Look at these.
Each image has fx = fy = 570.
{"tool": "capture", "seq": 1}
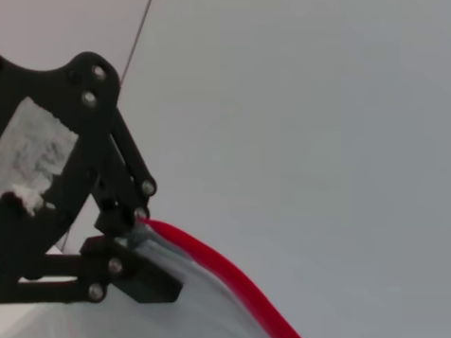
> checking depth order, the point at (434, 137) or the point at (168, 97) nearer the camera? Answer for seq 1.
I'd say the point at (434, 137).
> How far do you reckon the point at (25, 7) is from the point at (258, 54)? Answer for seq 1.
Approximately 246 mm.
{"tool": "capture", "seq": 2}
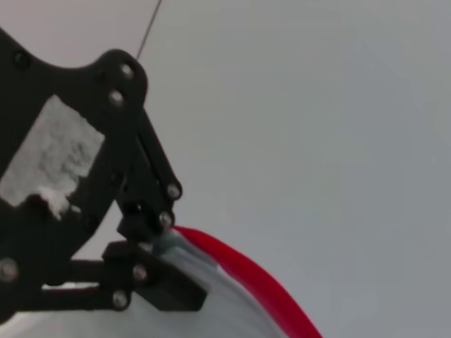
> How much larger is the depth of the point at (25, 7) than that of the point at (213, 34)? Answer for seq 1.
by 98 mm
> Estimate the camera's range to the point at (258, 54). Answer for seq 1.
I'd say 405 mm.
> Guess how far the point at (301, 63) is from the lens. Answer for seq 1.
About 387 mm from the camera.
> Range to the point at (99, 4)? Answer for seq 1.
Depth: 476 mm.
